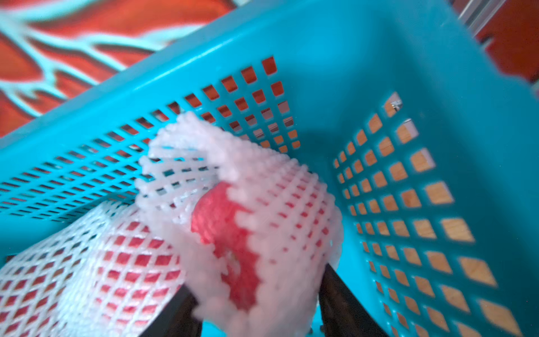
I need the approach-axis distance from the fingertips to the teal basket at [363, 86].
3.7 cm.

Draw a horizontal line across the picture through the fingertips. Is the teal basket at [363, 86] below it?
No.

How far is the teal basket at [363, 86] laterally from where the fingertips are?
Right by 4.8 cm.

